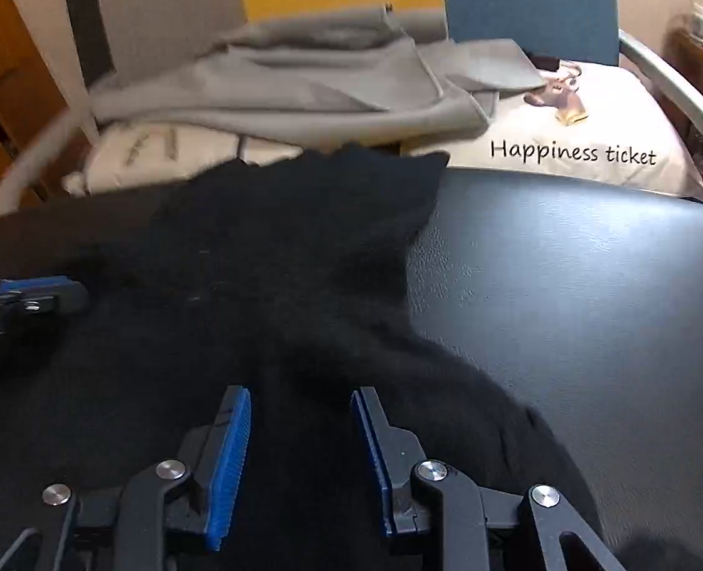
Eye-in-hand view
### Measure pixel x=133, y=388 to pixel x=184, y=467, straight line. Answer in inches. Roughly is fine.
Somewhere around 5 inches.

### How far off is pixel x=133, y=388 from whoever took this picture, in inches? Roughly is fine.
Around 6 inches.

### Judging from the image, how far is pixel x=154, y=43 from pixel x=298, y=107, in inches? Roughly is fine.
I get 19 inches.

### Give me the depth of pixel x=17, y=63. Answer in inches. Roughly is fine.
Looks like 29 inches.

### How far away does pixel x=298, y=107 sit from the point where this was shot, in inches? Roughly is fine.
Estimated at 20 inches.

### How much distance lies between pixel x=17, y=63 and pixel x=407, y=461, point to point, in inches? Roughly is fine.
Roughly 60 inches in a straight line.

